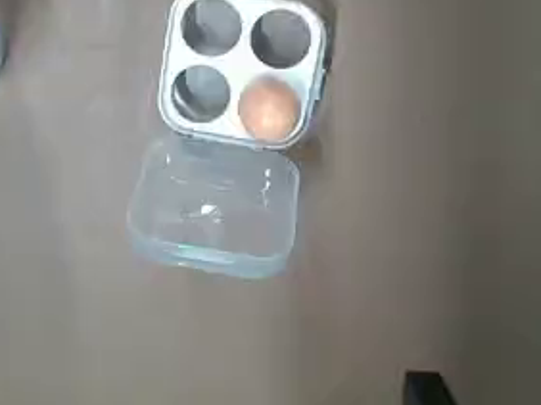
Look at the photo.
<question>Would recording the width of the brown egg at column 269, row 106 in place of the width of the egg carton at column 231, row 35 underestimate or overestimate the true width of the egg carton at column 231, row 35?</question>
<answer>Underestimate</answer>
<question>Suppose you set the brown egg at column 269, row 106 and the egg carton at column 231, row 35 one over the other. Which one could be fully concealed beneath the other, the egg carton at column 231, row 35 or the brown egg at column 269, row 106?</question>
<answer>The brown egg</answer>
